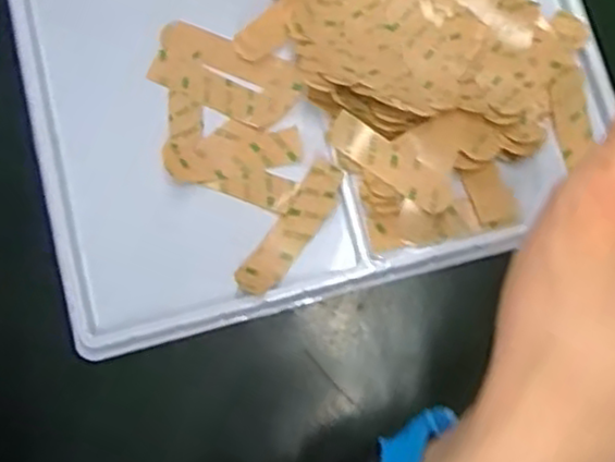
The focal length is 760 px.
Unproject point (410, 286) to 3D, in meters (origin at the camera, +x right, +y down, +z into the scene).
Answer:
(0.058, 0.031, 0.430)

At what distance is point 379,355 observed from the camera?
42.6 cm

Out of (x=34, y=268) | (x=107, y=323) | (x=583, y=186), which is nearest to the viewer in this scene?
(x=583, y=186)

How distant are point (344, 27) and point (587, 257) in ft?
0.861

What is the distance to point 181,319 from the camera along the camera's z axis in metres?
0.420

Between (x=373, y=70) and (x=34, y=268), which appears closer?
(x=373, y=70)

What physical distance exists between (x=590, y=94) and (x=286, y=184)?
0.182 m

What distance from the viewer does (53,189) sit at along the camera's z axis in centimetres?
43.9

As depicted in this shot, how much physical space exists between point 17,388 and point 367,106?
25.7 centimetres

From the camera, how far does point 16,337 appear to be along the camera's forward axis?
0.457 meters

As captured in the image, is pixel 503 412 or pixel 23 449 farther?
pixel 23 449

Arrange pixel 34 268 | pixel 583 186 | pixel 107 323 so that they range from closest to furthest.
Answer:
pixel 583 186, pixel 107 323, pixel 34 268

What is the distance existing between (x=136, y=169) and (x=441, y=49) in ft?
0.623

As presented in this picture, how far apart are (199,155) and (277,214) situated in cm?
5.5

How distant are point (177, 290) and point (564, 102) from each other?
240 mm

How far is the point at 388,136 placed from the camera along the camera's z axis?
423mm

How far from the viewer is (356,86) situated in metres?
0.411

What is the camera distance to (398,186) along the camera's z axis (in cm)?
41.9

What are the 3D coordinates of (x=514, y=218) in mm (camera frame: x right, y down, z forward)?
(115, -7, 422)

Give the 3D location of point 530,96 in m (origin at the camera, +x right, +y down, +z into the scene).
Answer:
(0.129, -0.078, 0.434)

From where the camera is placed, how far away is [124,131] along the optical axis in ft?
1.496

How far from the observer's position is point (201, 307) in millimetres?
419

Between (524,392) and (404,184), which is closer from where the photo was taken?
(524,392)
